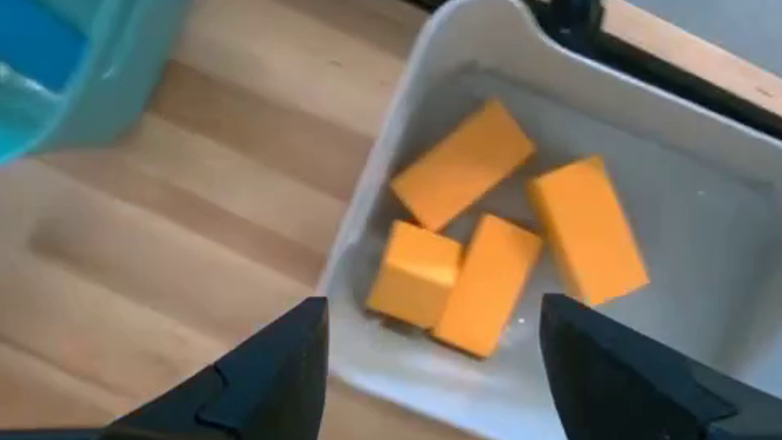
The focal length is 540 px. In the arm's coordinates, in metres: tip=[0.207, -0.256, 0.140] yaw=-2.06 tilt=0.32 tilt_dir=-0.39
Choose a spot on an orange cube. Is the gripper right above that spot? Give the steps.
Orange cube: pixel (414, 282)
Spot straight below the gripper: (423, 259)
Gap right in the picture ≈ -0.004 m
Gap up in the picture ≈ -0.009 m
Picture right, in the arm's axes = (cos(yaw), sin(yaw)) = (cos(-2.06), sin(-2.06)) = (-0.470, -0.883)
Picture up, in the arm's axes = (-sin(yaw), cos(yaw)) = (0.883, -0.470)
Move = gap right × picture right + gap up × picture up = -0.004 × (-0.470, -0.883) + (-0.009) × (0.883, -0.470) = (-0.006, 0.008) m
New position = tip + move = (0.207, -0.256) + (-0.006, 0.008) = (0.201, -0.248) m
Length of the move = √((-0.006)² + 0.008²) = 0.010 m
Lined up (within 0.02 m)? 0.010 < 0.02, so yes
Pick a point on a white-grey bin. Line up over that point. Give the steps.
White-grey bin: pixel (769, 223)
Spot straight below the gripper: (423, 259)
Gap right in the picture ≈ 0.167 m
Gap up in the picture ≈ 0.014 m
Picture right, in the arm's axes = (cos(yaw), sin(yaw)) = (cos(-2.06), sin(-2.06)) = (-0.470, -0.883)
Picture up, in the arm's axes = (-sin(yaw), cos(yaw)) = (0.883, -0.470)
Move = gap right × picture right + gap up × picture up = 0.167 × (-0.470, -0.883) + 0.014 × (0.883, -0.470) = (-0.066, -0.154) m
New position = tip + move = (0.207, -0.256) + (-0.066, -0.154) = (0.141, -0.410) m
Length of the move = √((-0.066)² + (-0.154)²) = 0.168 m
Already lined up (within 0.02 m)? 0.168 ≥ 0.02, so no
